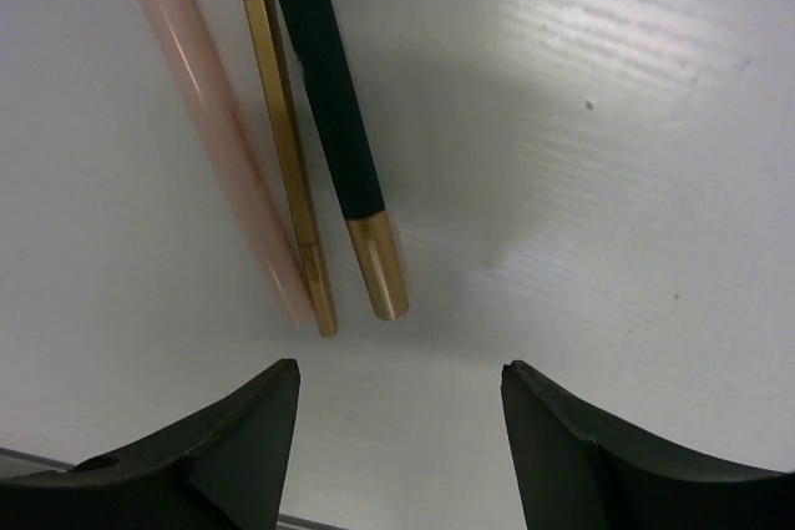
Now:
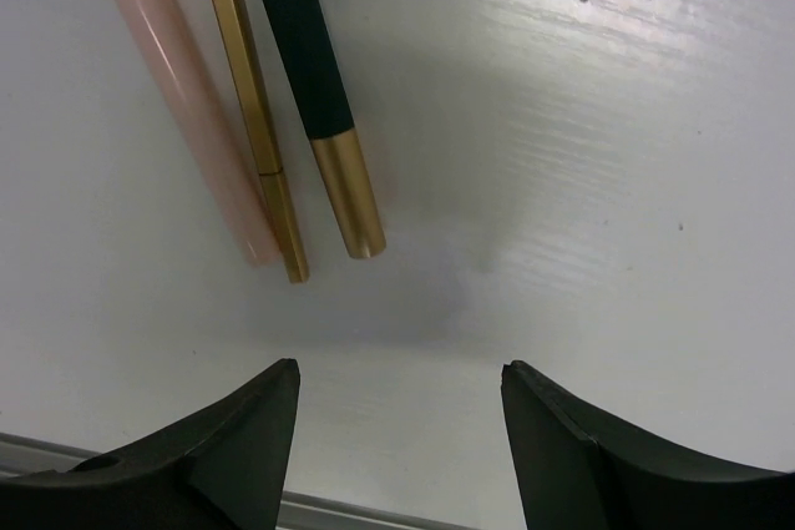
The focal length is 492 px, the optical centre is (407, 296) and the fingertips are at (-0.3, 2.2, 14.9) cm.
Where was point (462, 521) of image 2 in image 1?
out of view
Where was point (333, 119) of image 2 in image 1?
[364, 195]
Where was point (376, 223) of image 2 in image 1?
[402, 291]
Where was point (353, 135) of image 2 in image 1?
[384, 216]
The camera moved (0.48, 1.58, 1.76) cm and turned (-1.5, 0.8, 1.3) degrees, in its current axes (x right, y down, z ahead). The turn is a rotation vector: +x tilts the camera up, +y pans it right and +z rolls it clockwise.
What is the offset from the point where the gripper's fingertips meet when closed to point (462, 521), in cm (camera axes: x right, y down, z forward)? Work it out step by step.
In image 1: out of view, so can't triangulate
Estimated depth ≈ 25.5 cm
Right of the camera = (x - centre x) · depth / focal length = (462 - 407) · 25.5 / 492 = 2.9 cm
Down from the camera = (y - centre y) · depth / focal length = (521 - 296) · 25.5 / 492 = 11.7 cm
Offset = (right, down, depth) - fingertips = (2.9, 11.7, 25.5) - (-0.3, 2.2, 14.9) = (3.2, 9.5, 10.6) cm
Between the fingers? no
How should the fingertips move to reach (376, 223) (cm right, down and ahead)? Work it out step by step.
In image 1: (402, 291)
Lens distortion: small
With the camera's turn undone = (402, 291) rotated by (1.5, -0.8, -1.3) degrees = (395, 278)
Shift in y = 278 - 223 = 55 px
Pixels from centre = 278 - 296 = -18 px
Depth = (focal length · move down - pixels from centre · move ahead) / shift = (492 · 1.58 - (-18) · 1.76) / 55 = (777.36 - (-31.68)) / 55 = 809.04 / 55 = 14.7 cm
Right of the camera = (x - centre x) · depth / focal length = (376 - 407) · 14.7 / 492 = -0.9 cm
Down from the camera = (y - centre y) · depth / focal length = (223 - 296) · 14.7 / 492 = -2.2 cm
Offset = (right, down, depth) - fingertips = (-0.9, -2.2, 14.7) - (-0.3, 2.2, 14.9) = (-0.6, -4.4, -0.2) cm
Between the fingers? no
